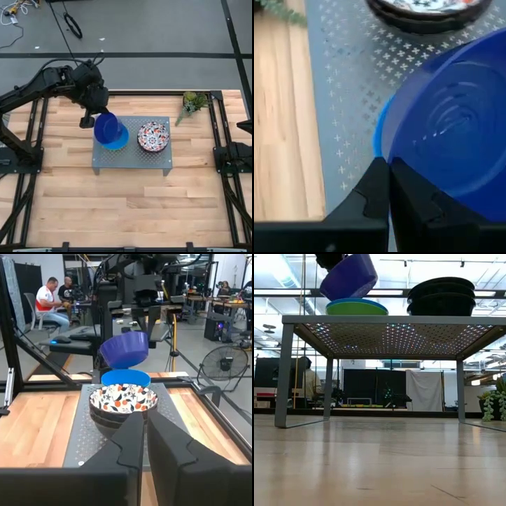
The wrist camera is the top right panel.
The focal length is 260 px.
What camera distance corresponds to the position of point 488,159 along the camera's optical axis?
0.551ft

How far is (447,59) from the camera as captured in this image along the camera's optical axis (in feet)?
0.351

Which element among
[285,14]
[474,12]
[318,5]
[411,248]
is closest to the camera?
[411,248]

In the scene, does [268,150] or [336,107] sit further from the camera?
[268,150]

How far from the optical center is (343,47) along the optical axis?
289 millimetres

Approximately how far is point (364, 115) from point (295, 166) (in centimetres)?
20.3

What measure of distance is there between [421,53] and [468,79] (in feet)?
0.476

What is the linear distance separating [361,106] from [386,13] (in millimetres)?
93

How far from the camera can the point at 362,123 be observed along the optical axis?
0.264 meters

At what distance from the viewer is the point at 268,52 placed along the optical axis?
0.472 metres

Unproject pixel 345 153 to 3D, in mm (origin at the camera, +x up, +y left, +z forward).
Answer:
(-27, 35, 256)

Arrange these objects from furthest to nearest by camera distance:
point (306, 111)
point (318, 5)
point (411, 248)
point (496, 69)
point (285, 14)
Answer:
1. point (285, 14)
2. point (306, 111)
3. point (318, 5)
4. point (496, 69)
5. point (411, 248)

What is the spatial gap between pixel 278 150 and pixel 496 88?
360 millimetres

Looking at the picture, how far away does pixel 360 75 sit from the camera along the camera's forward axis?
0.917 feet

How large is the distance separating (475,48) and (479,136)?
0.054 meters

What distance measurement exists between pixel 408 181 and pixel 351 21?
26.0 cm

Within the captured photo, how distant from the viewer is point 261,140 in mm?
426

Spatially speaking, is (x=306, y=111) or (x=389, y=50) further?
(x=306, y=111)

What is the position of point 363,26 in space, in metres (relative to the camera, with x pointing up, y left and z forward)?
(0.114, 0.019, 0.296)

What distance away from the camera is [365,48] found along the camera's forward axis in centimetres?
28.8

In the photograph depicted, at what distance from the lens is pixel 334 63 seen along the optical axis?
0.284 m

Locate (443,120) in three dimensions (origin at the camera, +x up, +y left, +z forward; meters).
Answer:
(0.003, -0.036, 0.153)

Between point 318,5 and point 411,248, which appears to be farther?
point 318,5
